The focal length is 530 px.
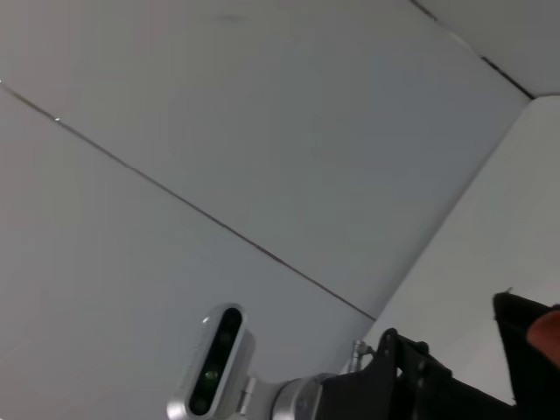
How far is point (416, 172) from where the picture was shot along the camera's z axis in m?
0.773

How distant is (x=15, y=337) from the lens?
2.359ft

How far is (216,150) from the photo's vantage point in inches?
28.51

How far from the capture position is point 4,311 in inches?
28.00

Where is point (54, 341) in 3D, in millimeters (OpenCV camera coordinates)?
(-315, 178, 730)

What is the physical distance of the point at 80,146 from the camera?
2.280ft

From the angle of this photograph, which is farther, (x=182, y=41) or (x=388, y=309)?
(x=388, y=309)

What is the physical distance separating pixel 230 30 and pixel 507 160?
16.16 inches

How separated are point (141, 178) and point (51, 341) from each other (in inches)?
10.02

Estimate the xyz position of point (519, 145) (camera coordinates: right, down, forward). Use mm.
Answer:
(313, -88, 718)

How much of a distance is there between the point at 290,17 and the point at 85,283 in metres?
0.452

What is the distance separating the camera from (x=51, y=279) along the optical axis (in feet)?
2.348

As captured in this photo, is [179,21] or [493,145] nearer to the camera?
[179,21]

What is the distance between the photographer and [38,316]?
720 mm

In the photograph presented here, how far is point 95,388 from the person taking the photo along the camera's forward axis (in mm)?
750

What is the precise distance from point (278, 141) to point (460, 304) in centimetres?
31.9

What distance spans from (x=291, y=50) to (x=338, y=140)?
0.138m

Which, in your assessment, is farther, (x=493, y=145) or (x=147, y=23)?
(x=493, y=145)

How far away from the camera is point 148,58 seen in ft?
2.266

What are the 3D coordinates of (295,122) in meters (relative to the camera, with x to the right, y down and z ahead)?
(0.013, -0.123, 0.735)

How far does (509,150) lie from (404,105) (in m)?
0.155
